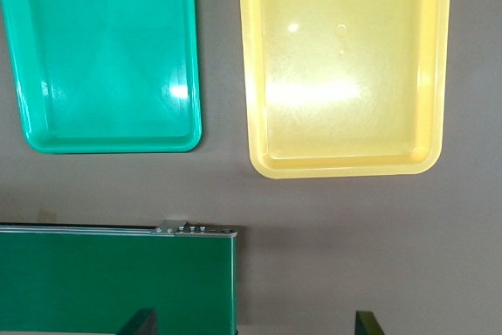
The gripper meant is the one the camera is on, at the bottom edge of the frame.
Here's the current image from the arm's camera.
| lateral correction for the belt | left |
| the yellow tray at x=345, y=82 lateral side relative to the gripper | right |
| the belt offset from the fingertips along pointing direction | 30 cm |
| remaining end effector advance to the yellow tray | 33 cm |
